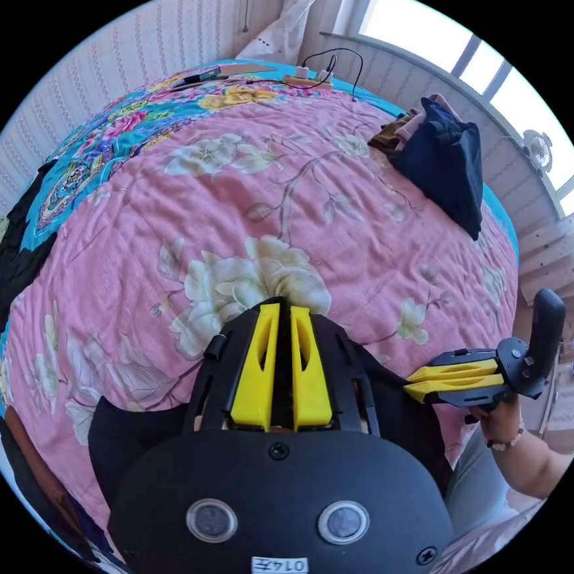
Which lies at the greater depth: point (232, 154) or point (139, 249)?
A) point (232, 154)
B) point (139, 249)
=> A) point (232, 154)
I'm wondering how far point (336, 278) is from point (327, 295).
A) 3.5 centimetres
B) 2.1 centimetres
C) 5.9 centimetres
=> B) 2.1 centimetres
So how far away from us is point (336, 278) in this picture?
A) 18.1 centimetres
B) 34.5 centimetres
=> A) 18.1 centimetres
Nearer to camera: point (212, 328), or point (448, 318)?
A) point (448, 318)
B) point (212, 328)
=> B) point (212, 328)
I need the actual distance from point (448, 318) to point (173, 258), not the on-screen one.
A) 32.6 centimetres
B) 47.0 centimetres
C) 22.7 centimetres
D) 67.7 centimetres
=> A) 32.6 centimetres
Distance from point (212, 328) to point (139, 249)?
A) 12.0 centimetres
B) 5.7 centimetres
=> A) 12.0 centimetres
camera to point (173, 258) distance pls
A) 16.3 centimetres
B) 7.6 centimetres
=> A) 16.3 centimetres
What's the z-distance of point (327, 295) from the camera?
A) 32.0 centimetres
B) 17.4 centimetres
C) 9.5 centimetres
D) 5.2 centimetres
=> B) 17.4 centimetres
